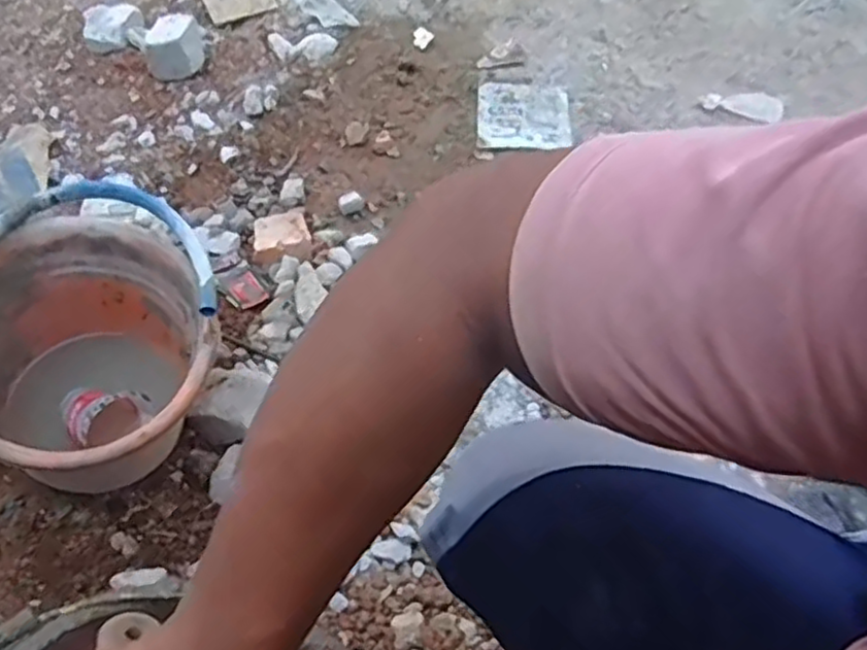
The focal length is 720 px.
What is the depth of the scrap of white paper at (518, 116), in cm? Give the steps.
Edge pixels: (476, 117), (570, 117)
Actual span ~ 16.1 cm
Span in pixels = 570 - 476 = 94 px
Distance = focal length * actual span / span in pixels = 720 * 16.1 / 94 = 123.3 cm
